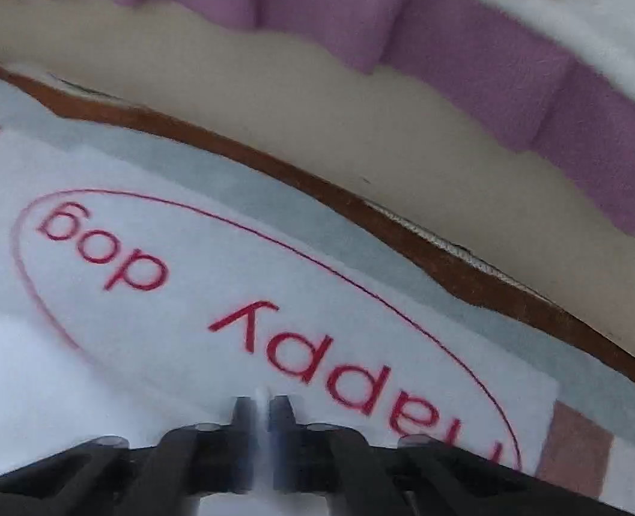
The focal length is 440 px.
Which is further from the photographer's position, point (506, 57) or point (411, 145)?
point (411, 145)

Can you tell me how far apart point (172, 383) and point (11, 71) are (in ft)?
0.98

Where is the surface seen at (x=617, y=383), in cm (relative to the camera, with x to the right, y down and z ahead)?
(17.4, 6.3, 20.6)

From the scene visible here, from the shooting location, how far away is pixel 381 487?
7.1 centimetres

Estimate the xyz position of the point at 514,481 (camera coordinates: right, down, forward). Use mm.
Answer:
(40, 42, 73)

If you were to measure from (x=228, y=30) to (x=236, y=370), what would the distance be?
0.17 metres

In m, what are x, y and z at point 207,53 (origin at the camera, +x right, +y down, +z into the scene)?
(-0.055, -0.112, 0.218)

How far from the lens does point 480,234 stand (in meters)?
0.22

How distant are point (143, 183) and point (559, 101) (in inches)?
8.01

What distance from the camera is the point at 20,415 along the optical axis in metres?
0.15

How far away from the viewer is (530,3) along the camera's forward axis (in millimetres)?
130

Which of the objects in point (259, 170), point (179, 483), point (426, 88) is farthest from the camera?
point (259, 170)

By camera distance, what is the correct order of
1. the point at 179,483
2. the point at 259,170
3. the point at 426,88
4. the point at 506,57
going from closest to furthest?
the point at 179,483
the point at 506,57
the point at 426,88
the point at 259,170

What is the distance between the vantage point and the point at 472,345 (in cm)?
20.3

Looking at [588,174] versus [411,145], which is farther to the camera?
[411,145]

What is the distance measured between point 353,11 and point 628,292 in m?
0.19

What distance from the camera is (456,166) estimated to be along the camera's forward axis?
20.6 cm

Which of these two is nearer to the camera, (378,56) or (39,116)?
(378,56)

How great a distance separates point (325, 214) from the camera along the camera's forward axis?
23.2 centimetres

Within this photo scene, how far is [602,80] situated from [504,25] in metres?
0.04

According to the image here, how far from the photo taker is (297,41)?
0.19 m

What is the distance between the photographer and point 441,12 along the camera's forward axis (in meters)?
0.15

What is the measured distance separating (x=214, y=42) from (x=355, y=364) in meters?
0.17
